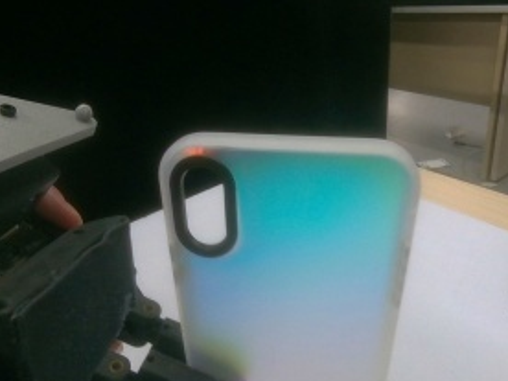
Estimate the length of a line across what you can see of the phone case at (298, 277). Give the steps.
Actual size ≈ 7.0 cm
Opposite edges: (175, 276), (402, 279)
Apparent size = √((402 − 175)² + (279 − 276)²) = 227 px
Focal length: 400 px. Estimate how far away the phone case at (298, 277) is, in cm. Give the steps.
Distance = focal length × actual size ÷ apparent size = 400 × 7.0 ÷ 227 = 12.3 cm
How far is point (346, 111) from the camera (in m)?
1.505
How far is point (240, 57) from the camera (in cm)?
130.9
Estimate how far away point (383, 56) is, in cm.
130.9
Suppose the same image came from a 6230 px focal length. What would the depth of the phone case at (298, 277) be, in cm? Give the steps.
Distance = focal length × actual size ÷ apparent size = 6230 × 7.0 ÷ 227 = 192.1 cm
